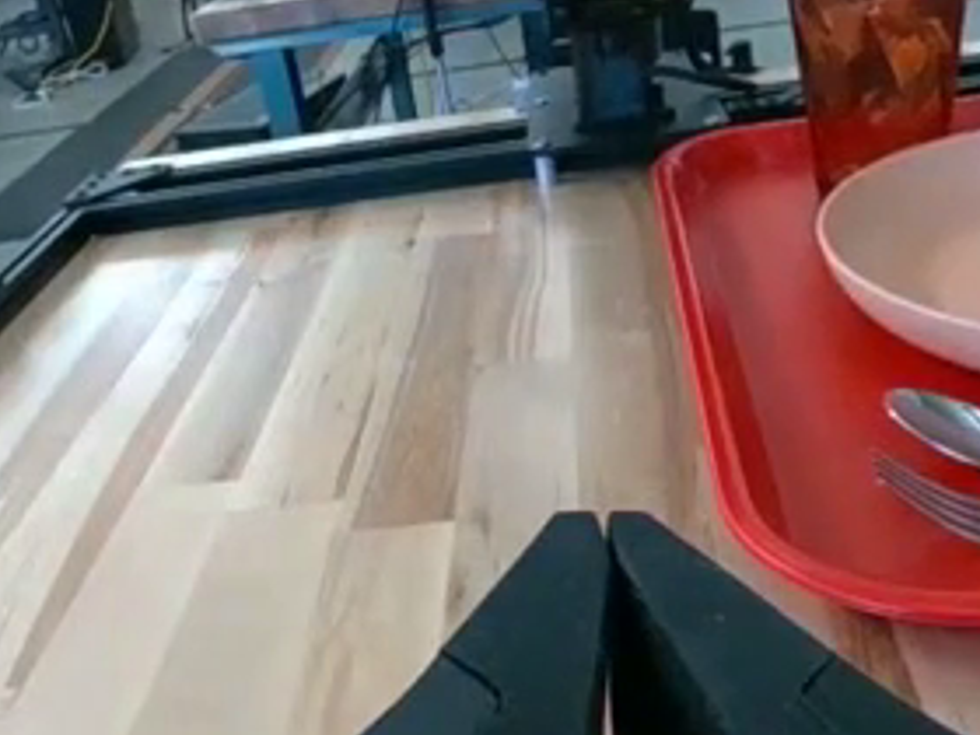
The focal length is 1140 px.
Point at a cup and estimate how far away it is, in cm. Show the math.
Pixel: (876, 8)
Edges: (801, 83), (957, 60)
Size in pixels = sqrt((957 - 801)^2 + (83 - 60)^2) = 158 px
Physical size ≈ 7.9 cm
Distance = focal length * physical size / size in pixels = 1140 * 7.9 / 158 = 57.0 cm
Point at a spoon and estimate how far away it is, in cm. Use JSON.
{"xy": [946, 425], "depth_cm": 39.1}
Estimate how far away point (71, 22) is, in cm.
483.7
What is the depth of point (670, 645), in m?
0.078
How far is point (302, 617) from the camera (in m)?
0.378
